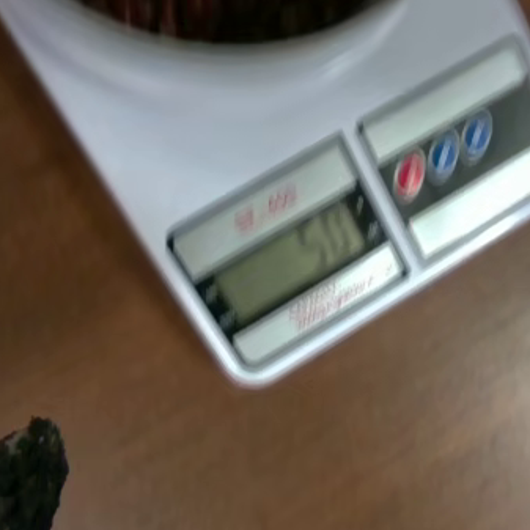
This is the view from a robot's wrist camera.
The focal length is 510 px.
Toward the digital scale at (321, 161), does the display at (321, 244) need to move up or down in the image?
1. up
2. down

1

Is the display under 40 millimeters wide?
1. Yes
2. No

1

